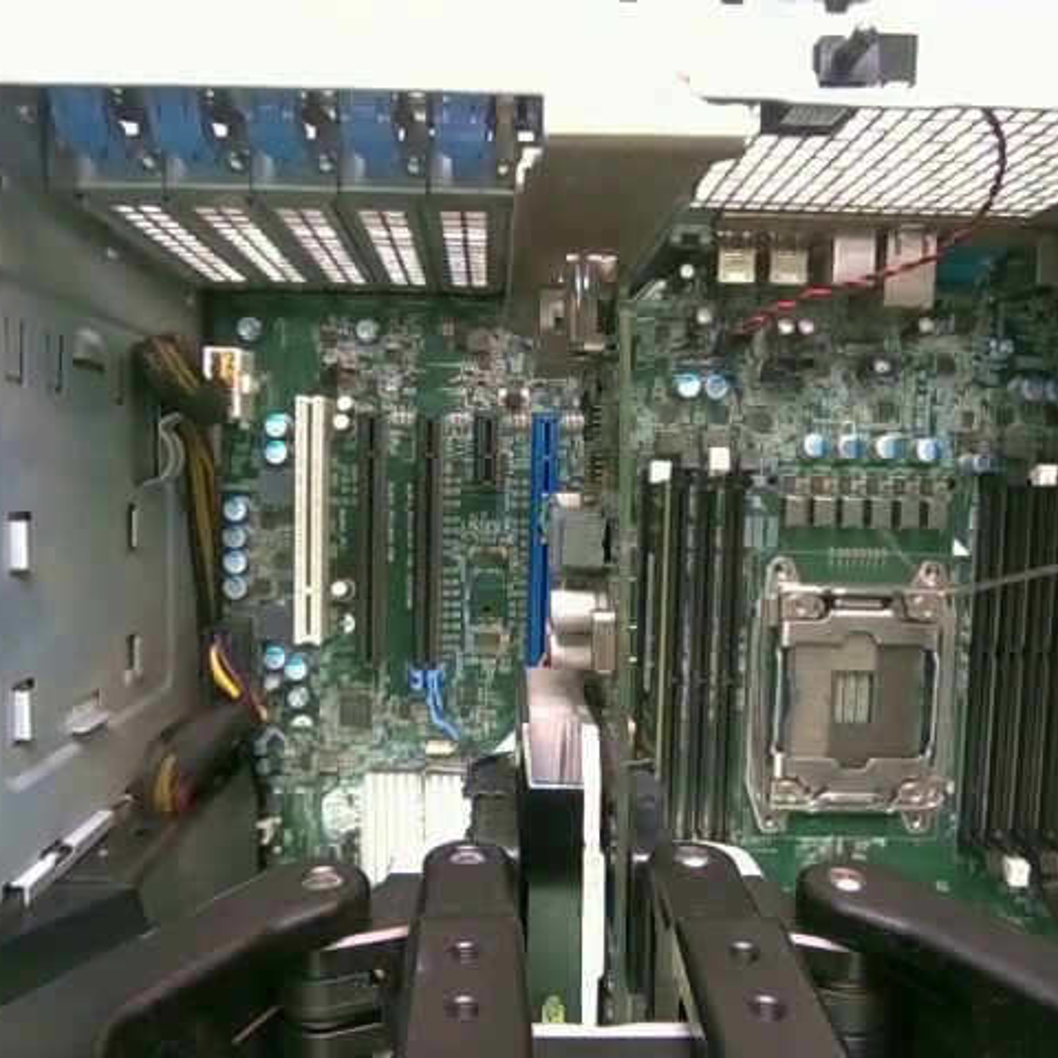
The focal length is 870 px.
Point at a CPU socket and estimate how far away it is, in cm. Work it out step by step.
Location: (854, 662)
Opposite edges: (849, 812), (855, 587)
Size in the image = sqrt((855 - 849)^2 + (812 - 587)^2) = 225 px
Actual size: about 8.3 cm
Depth = focal length * actual size / size in the image = 870 * 8.3 / 225 = 32.1 cm
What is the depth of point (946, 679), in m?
0.32
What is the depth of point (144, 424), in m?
0.26
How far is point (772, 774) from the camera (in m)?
0.32
